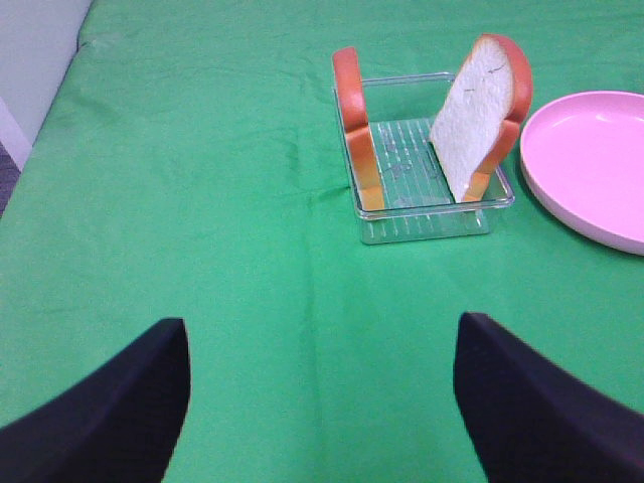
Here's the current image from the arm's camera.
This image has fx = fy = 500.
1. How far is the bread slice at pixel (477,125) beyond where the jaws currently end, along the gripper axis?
~33.0 cm.
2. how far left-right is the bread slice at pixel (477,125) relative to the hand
14.1 cm right.
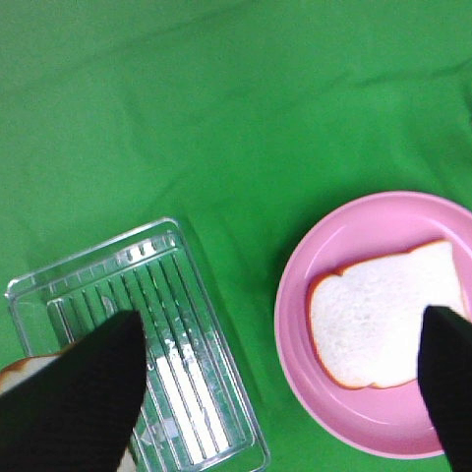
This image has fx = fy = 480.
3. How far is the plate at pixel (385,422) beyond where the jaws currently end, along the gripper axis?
~21.1 cm.
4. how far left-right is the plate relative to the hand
9.0 cm right.
